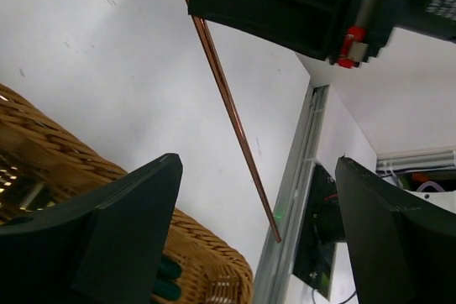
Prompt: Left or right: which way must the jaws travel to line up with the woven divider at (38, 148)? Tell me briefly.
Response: Hmm, left.

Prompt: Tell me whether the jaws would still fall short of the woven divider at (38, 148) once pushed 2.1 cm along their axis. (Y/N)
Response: Y

